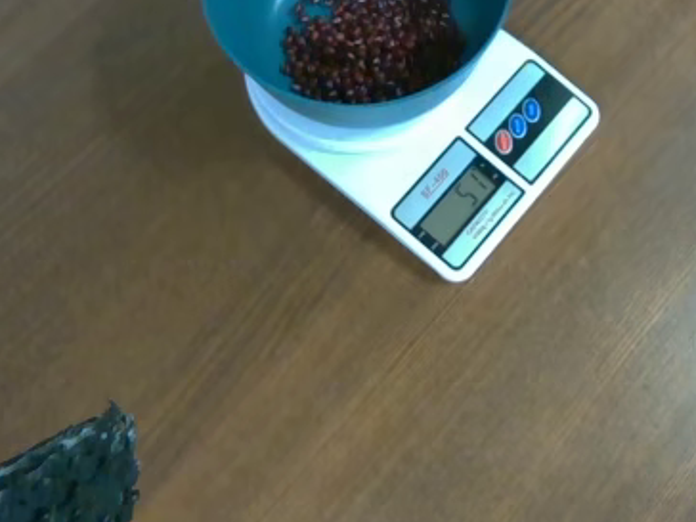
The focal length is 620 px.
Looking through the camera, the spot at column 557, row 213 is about 390mm away.
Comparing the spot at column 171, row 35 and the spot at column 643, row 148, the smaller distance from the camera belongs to the spot at column 643, row 148.
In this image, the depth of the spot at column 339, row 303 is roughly 396mm.
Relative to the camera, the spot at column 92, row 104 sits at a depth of 451mm.
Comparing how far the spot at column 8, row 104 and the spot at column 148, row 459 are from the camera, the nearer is the spot at column 148, row 459.
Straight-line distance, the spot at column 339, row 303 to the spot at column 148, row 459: 144mm.
